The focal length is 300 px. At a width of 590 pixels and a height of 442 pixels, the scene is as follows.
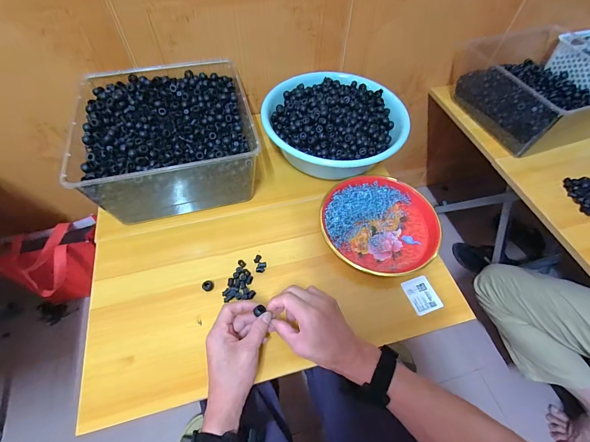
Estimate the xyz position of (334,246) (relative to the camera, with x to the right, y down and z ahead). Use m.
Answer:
(0.070, 0.045, 0.528)

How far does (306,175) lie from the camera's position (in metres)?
0.63

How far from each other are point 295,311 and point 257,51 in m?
0.52

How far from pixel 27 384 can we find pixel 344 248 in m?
0.95

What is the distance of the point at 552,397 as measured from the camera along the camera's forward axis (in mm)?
794

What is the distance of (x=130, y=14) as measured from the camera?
0.49 meters

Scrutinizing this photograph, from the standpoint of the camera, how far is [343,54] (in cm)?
65.6

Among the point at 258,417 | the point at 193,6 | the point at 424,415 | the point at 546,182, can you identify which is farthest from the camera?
the point at 546,182

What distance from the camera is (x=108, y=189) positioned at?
458mm

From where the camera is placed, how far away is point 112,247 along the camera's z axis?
52.4 cm

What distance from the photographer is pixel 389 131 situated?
63.1cm

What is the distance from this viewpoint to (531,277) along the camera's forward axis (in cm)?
70.6

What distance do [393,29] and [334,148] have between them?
12.21 inches

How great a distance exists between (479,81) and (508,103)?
0.270 feet

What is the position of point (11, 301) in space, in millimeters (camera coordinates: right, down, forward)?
(-821, 232, 870)

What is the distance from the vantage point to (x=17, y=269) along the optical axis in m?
0.69

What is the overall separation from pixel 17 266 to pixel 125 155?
1.471 feet

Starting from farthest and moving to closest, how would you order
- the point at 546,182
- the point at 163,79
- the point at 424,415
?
1. the point at 546,182
2. the point at 163,79
3. the point at 424,415

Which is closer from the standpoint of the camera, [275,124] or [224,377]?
[224,377]

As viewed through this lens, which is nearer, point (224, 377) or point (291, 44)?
point (224, 377)

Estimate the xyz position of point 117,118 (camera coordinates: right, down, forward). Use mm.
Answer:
(-309, -180, 525)

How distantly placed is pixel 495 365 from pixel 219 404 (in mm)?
845

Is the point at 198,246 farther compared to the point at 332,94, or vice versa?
the point at 332,94
